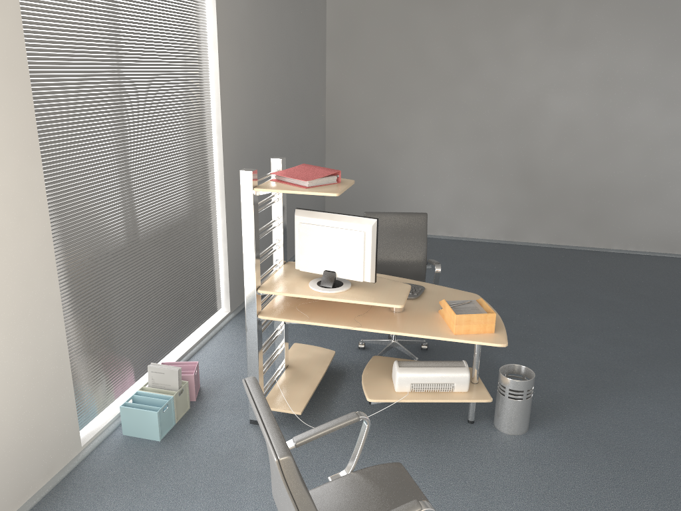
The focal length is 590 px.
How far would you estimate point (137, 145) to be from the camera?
369 centimetres

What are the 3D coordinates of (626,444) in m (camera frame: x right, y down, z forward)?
(1.69, 1.12, 3.48)

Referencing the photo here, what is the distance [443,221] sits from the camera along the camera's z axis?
7611 mm

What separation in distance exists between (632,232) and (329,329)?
4279 mm

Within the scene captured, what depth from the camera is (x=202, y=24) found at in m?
4.38

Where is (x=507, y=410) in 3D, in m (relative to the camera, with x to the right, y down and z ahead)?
(1.00, 0.93, 3.52)

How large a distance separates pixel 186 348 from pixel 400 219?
6.21 ft

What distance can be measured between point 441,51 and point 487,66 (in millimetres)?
571

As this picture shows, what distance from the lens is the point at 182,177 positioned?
14.1 feet

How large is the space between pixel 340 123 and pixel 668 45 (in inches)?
150

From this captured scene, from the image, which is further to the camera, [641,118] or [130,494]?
[641,118]

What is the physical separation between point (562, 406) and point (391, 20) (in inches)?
198

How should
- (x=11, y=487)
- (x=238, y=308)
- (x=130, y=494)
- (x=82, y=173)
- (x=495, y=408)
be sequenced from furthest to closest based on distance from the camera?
(x=238, y=308) → (x=495, y=408) → (x=82, y=173) → (x=130, y=494) → (x=11, y=487)

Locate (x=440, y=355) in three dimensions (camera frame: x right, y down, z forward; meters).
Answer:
(0.77, 0.77, 4.53)

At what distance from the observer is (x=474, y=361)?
354cm

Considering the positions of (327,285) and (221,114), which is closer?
(327,285)

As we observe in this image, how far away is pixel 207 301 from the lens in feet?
16.0

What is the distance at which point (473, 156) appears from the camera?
7278 millimetres

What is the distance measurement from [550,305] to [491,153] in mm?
2421

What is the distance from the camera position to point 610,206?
23.2 feet

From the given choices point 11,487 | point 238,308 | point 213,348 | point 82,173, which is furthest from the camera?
point 238,308

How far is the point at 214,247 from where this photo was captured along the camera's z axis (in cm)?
490

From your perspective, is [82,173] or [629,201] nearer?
[82,173]
